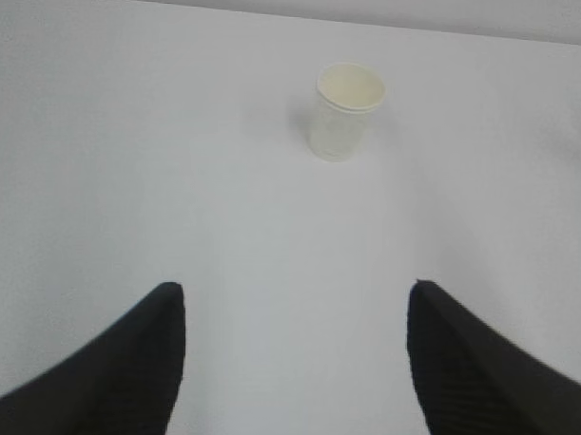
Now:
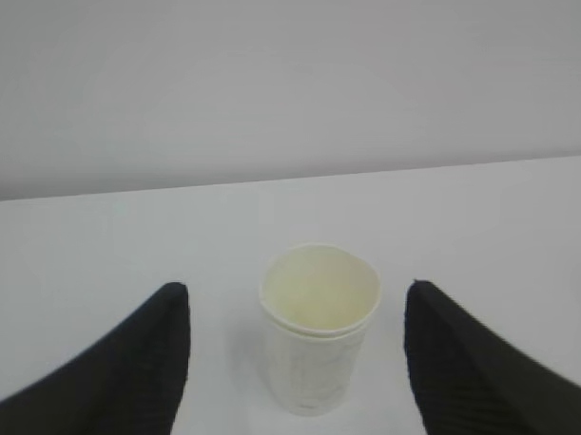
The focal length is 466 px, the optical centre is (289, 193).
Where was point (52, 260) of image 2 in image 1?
[177, 47]
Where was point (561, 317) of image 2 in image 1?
[495, 144]
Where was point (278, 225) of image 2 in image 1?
[326, 53]
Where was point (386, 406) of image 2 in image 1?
[371, 164]
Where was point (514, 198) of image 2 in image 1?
[504, 66]
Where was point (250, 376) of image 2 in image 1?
[298, 136]
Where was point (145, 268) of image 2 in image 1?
[237, 64]
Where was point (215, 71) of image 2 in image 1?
out of view
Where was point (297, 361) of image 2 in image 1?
[330, 123]
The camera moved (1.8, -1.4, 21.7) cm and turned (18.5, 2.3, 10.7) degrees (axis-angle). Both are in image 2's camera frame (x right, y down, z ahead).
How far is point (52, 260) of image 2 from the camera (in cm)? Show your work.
In image 1: (177, 47)
Lens distortion: small
Without the rotation = (177, 47) rotated by (-18.5, -2.3, -10.7) degrees = (151, 225)
Disparity in x = 151 - 52 = 99 px
Pixels from centre = 151 - 289 = -138 px
Depth = (focal length * move right - pixels from centre * move ahead) / disparity = (466 * 1.8 - (-138) * 21.7) / 99 = (838.8 - (-2994.6)) / 99 = 3833.4 / 99 = 38.7 cm
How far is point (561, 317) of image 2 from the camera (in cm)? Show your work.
In image 1: (495, 144)
Lens distortion: small
Without the rotation = (495, 144) rotated by (-18.5, -2.3, -10.7) degrees = (476, 259)
Disparity in x = 476 - 561 = -85 px
Pixels from centre = 476 - 289 = 187 px
Depth = (focal length * move right - pixels from centre * move ahead) / disparity = (466 * 1.8 - 187 * 21.7) / (-85) = (838.8 - 4057.9) / (-85) = -3219.1 / (-85) = 37.9 cm
